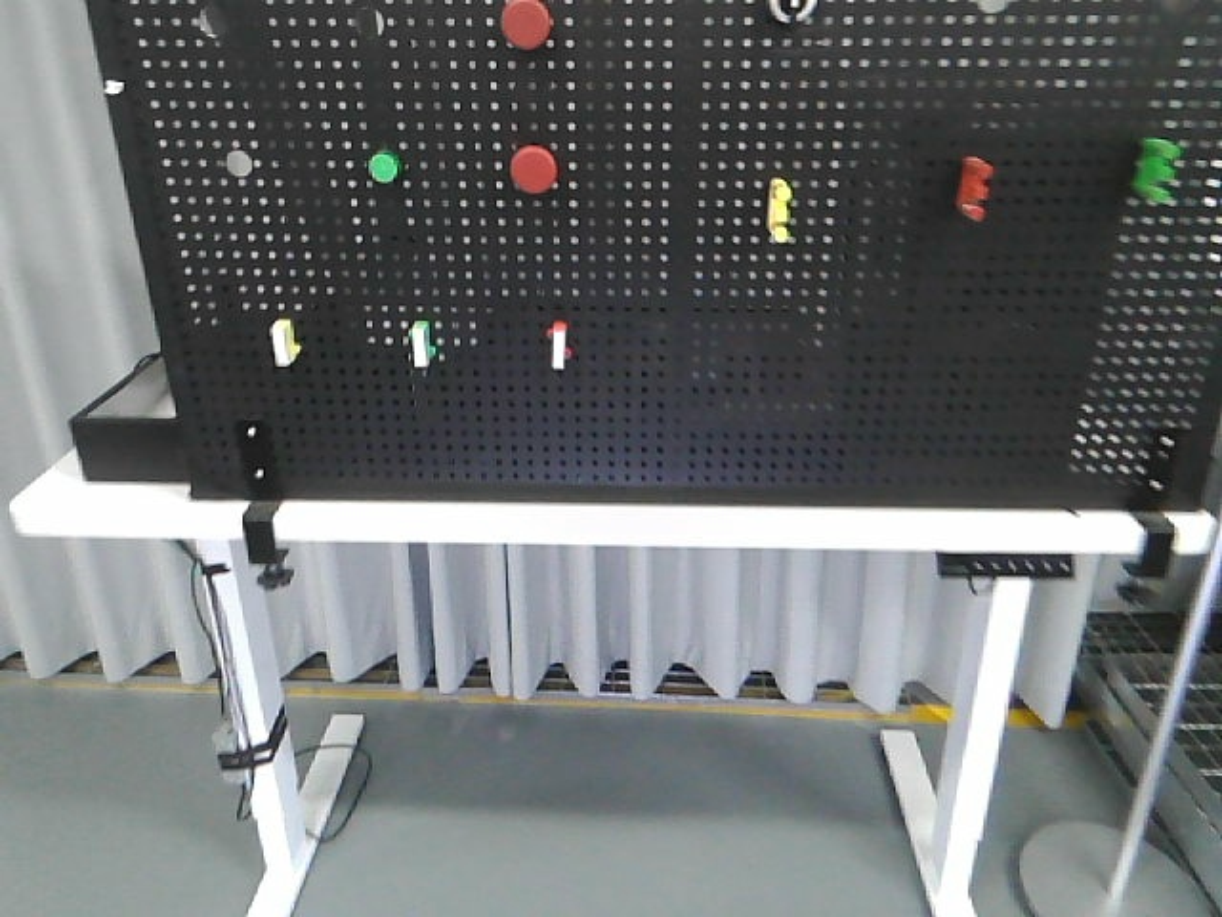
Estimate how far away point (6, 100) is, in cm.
152.8
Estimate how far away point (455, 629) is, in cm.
187.4
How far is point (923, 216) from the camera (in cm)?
84.0
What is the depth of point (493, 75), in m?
0.789
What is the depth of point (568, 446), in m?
0.943
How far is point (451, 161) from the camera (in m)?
0.819
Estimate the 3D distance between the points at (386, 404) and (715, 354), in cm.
32.3
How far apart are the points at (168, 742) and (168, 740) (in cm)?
0.6
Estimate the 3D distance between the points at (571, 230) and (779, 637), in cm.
123.2
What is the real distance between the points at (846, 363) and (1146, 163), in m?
0.287
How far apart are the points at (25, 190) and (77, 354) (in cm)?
29.5
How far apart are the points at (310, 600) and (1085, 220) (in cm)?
162.7
